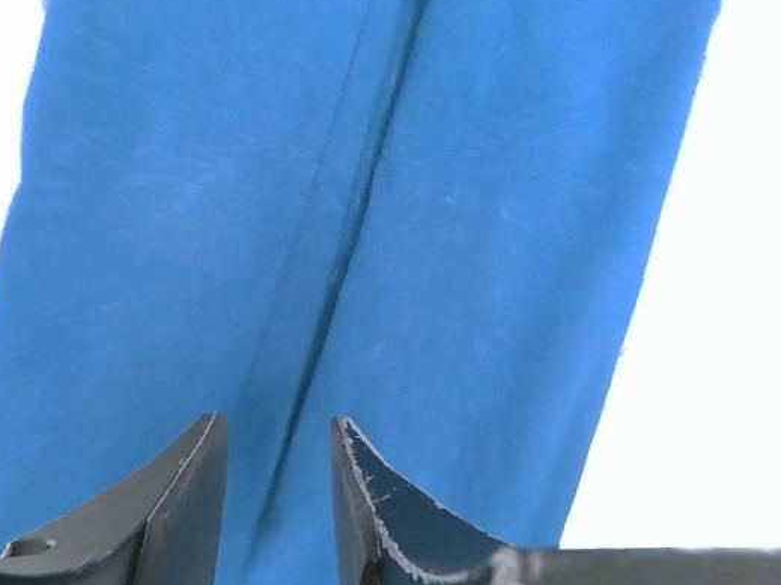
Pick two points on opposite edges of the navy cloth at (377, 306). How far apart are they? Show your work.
True span ≈ 17.0 cm
Endpoints: (5, 230), (616, 355)
Span in pixels = √((616 - 5)² + (355 - 230)²) = 624 px
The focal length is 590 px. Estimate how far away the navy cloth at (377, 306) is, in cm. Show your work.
Depth = focal length × true span / span in pixels = 590 × 17.0 / 624 = 16.1 cm
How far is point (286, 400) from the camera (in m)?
0.153
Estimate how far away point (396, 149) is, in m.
0.156
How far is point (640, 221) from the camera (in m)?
0.177
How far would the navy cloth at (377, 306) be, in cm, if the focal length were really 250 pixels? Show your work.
Depth = focal length × true span / span in pixels = 250 × 17.0 / 624 = 6.8 cm
